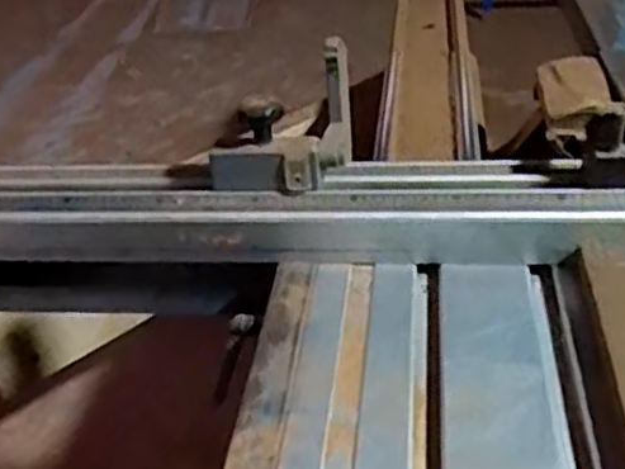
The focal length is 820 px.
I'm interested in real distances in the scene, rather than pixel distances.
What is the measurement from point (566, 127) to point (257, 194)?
528 mm

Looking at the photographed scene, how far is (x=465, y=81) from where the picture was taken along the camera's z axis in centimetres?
144.8

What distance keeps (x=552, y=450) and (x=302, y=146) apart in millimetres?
362

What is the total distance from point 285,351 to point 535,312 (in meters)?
0.232

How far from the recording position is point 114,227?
84.8 centimetres

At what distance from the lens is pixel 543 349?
70.9 cm

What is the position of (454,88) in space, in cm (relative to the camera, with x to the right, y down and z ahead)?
(24.4, -25.1, 141.5)

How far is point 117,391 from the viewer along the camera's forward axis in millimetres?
1858

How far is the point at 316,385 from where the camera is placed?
0.682 m

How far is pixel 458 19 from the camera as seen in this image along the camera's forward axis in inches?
64.97

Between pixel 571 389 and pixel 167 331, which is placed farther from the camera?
pixel 167 331

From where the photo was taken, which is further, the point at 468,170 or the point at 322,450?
the point at 468,170

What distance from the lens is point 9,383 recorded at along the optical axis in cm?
145.3

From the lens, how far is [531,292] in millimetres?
783

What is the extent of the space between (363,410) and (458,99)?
0.831m

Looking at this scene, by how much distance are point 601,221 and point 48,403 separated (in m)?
1.514

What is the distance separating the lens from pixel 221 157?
0.812 metres

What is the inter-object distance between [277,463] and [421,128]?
29.69 inches

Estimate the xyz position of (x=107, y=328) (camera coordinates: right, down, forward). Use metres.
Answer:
(-0.375, 0.173, 1.503)

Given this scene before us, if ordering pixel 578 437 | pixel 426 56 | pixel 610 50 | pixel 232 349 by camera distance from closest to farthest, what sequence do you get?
1. pixel 578 437
2. pixel 232 349
3. pixel 610 50
4. pixel 426 56

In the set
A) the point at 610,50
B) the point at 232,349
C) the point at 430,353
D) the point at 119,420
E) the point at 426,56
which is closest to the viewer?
the point at 430,353

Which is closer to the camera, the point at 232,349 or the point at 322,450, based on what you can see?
the point at 322,450

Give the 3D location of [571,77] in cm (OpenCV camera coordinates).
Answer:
(38.9, -23.6, 124.2)
